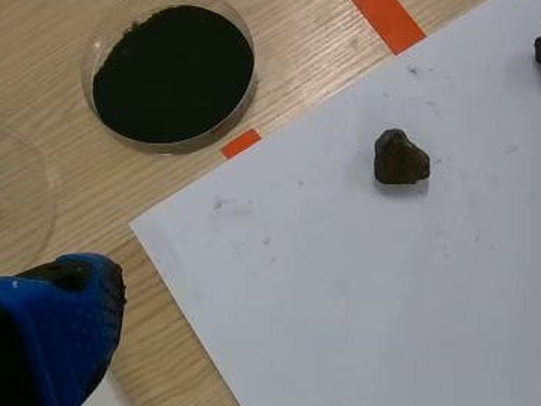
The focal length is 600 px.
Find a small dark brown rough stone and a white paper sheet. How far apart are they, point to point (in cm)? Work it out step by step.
Small dark brown rough stone: at (400, 157), depth ~ 27.3 cm
White paper sheet: at (460, 367), depth ~ 26.7 cm
Gap across the image ~ 9.9 cm
Depth gap = 27.3 - 26.7 = 0.6 cm
Total distance = sqrt(gap across the image**2 + depth gap**2) = sqrt(9.9**2 + 0.6**2) = 9.9 cm
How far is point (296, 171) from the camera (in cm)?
29.2
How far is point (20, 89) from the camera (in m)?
0.31
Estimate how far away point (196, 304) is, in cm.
27.7
